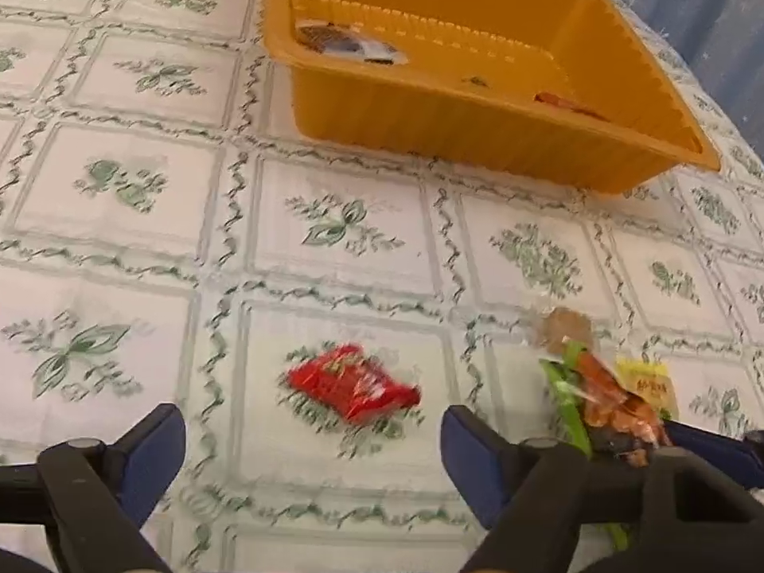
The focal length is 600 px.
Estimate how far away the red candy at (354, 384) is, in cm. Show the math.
Physical span: about 2.2 cm
Endpoints: (338, 412), (371, 357)
Span in pixels = sqrt((371 - 338)^2 + (412 - 357)^2) = 64 px
Depth = focal length * physical span / span in pixels = 600 * 2.2 / 64 = 20.6 cm
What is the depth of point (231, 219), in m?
0.25
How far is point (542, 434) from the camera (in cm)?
21.8
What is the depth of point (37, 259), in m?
0.21
